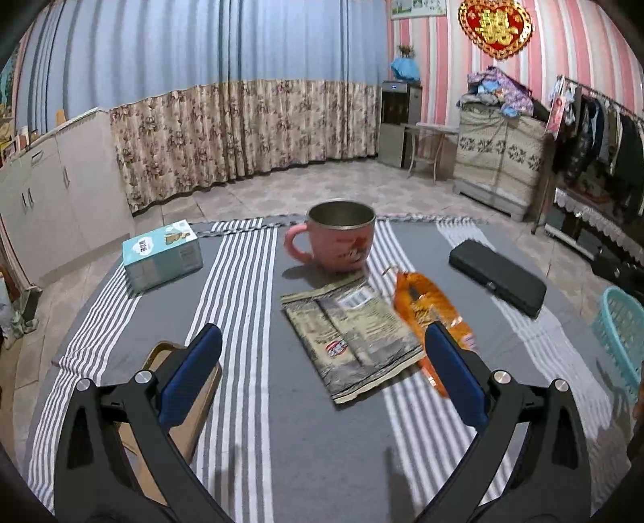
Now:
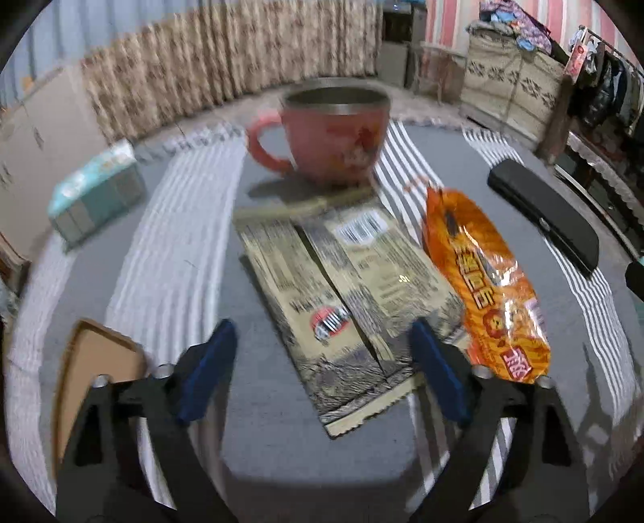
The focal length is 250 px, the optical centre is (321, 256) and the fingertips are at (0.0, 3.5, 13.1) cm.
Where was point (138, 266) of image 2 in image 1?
[209, 314]
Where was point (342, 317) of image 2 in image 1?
[343, 345]
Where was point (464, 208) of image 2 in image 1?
[422, 283]
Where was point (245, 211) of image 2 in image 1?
[286, 293]
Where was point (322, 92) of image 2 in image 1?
[335, 210]
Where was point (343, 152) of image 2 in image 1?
[345, 252]
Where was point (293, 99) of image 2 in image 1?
[315, 217]
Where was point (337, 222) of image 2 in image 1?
[340, 297]
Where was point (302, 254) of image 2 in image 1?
[320, 316]
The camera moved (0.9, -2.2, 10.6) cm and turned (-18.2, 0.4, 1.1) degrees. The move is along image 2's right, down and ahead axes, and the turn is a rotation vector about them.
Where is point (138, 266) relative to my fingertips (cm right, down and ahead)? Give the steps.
Same point in image 1: (209, 314)
Lens distortion: too large to triangulate
Estimated depth ~ 14.7 cm
Right of the camera ~ -13.4 cm
Down from the camera ~ 0.8 cm
From the fingertips = (right, down, depth) - fingertips = (-13.4, 0.8, 14.7) - (0.0, 3.5, 13.1) = (-13.4, -2.7, 1.6) cm
Between the fingers? no
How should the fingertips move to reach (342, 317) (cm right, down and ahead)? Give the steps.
Same point in image 1: (343, 345)
Lens distortion: too large to triangulate
Estimated depth ~ 11.7 cm
Right of the camera = (x - centre x) * depth / focal length = (342 - 321) * 11.7 / 250 = 1.0 cm
Down from the camera = (y - centre y) * depth / focal length = (317 - 256) * 11.7 / 250 = 2.9 cm
From the fingertips = (right, down, depth) - fingertips = (1.0, 2.9, 11.7) - (0.0, 3.5, 13.1) = (1.0, -0.6, -1.4) cm
Between the fingers? yes
